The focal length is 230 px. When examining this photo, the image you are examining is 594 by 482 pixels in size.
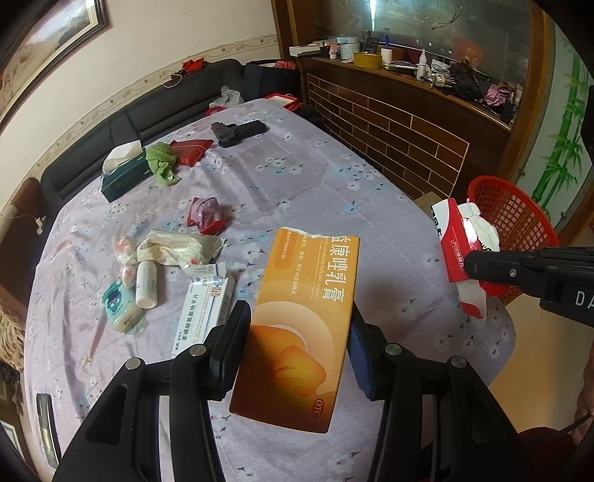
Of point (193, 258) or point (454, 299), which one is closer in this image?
point (454, 299)

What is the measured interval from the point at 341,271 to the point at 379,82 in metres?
0.776

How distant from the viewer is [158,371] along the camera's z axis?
0.064m

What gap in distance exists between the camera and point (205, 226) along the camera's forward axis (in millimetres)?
294

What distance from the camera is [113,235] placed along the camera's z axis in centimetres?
34.5

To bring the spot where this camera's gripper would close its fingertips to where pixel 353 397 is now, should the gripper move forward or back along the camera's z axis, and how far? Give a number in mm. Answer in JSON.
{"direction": "forward", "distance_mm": 41}

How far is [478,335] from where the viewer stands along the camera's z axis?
175mm

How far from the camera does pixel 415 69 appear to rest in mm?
470

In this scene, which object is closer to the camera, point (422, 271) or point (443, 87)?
point (422, 271)

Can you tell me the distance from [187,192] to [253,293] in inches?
9.58

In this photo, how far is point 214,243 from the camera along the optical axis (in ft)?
0.949

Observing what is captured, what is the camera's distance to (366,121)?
29.81 inches

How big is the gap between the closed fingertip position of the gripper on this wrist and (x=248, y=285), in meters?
0.137

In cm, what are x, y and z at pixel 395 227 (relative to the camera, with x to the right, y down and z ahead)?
(12.8, -2.4, 27.5)

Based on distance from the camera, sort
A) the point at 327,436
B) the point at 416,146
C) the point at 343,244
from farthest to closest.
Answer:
the point at 416,146 → the point at 327,436 → the point at 343,244

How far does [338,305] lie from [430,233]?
234 mm

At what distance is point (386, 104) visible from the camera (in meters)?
0.620

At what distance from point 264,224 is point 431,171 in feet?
2.051

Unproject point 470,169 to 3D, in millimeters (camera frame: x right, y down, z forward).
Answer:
(508, -224, 490)

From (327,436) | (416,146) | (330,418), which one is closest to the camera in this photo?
(330,418)

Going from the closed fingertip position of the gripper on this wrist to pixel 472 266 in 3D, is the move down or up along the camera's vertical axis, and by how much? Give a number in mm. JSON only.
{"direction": "up", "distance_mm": 23}

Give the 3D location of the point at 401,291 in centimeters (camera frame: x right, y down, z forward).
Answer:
(11.4, 4.9, 22.6)

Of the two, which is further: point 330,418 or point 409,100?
point 409,100

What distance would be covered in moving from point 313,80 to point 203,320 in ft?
4.029

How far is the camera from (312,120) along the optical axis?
1056 millimetres

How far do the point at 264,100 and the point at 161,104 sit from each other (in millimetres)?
961

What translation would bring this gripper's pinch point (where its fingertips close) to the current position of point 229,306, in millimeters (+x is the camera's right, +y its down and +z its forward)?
(-74, 33, 111)
